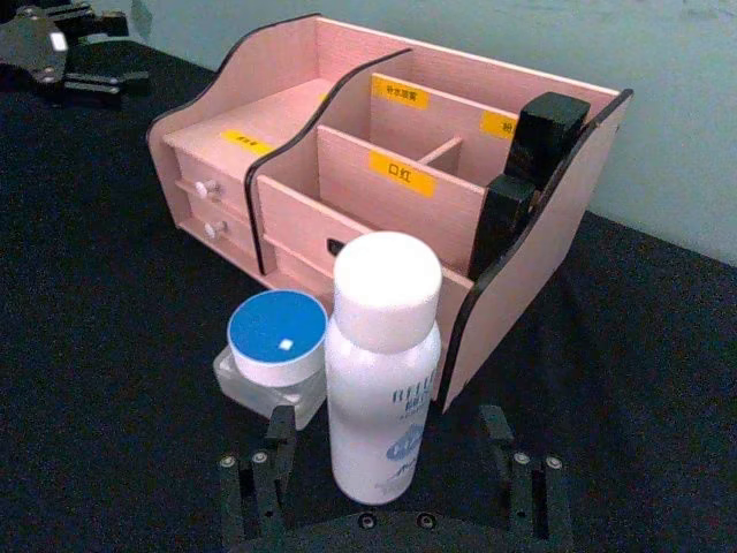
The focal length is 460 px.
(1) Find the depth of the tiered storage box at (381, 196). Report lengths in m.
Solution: 0.304 metres
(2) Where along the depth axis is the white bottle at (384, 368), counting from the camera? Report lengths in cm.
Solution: 15.4 centimetres
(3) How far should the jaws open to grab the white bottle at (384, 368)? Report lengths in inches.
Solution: 1.6 inches
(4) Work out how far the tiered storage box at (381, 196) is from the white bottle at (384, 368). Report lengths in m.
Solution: 0.173 metres
